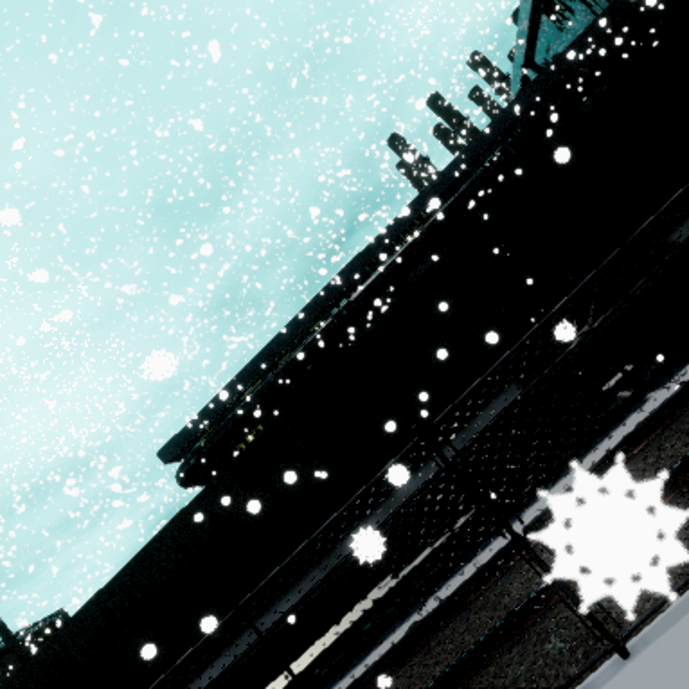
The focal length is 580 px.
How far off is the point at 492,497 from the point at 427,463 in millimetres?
1349

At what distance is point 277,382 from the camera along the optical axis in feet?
90.4

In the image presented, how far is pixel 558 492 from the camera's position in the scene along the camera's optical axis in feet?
28.4

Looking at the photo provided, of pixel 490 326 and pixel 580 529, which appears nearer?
pixel 580 529

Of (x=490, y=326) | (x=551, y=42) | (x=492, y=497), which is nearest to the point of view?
(x=492, y=497)

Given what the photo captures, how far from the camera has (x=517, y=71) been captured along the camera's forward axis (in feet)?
123

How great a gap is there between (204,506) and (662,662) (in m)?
8.48

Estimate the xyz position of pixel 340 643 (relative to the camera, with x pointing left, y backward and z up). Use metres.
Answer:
(0.04, -12.06, -6.37)

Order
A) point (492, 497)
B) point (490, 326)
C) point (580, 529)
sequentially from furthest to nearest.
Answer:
point (490, 326)
point (492, 497)
point (580, 529)

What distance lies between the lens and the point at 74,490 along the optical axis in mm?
6994

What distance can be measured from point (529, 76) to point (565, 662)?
4063 centimetres

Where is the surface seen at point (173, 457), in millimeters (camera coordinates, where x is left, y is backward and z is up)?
(8441, -29346, -5751)

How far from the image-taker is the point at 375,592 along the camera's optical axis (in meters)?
16.1

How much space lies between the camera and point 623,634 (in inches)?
156

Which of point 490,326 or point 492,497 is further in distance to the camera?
point 490,326

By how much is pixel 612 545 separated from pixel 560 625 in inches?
212

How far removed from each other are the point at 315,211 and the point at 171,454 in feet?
72.1

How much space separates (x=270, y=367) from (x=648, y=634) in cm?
2609

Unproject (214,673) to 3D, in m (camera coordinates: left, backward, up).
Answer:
(2.25, -10.15, -5.83)

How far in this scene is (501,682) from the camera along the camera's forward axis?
4.88 m

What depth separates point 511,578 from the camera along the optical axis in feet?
22.8

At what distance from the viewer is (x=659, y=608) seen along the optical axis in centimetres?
392
